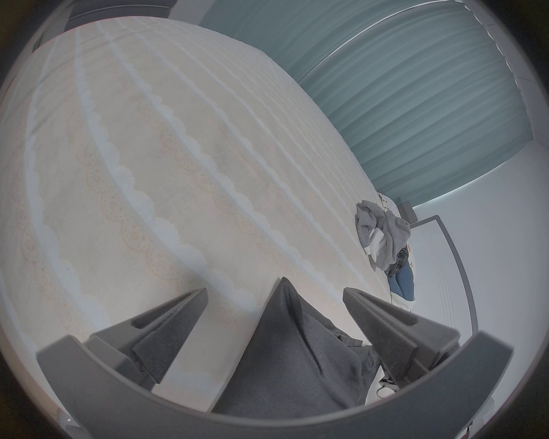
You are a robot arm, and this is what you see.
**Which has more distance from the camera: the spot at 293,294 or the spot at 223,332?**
spot at 293,294

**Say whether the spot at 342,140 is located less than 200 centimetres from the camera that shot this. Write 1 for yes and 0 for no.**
1

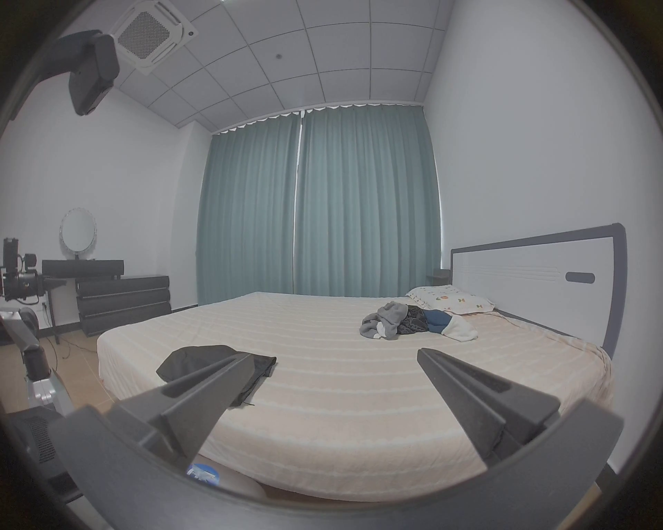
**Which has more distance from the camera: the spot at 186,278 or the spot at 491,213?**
spot at 186,278

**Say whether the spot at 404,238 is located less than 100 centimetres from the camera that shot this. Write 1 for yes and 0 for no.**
0

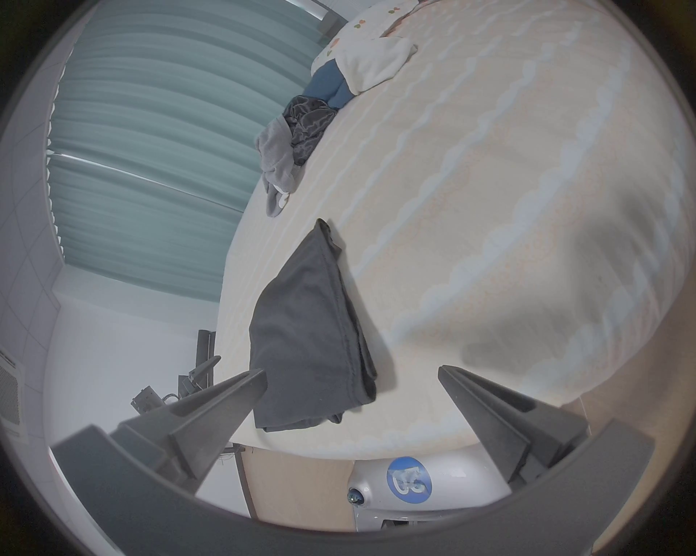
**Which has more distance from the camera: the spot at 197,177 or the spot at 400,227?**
spot at 197,177

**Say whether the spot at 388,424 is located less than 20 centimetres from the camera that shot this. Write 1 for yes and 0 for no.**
1

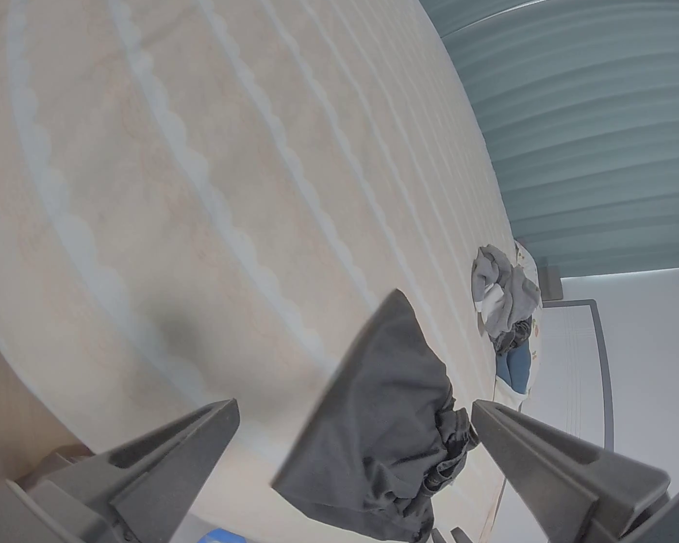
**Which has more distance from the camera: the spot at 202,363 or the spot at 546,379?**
spot at 546,379

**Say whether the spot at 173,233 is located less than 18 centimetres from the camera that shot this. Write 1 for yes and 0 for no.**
1

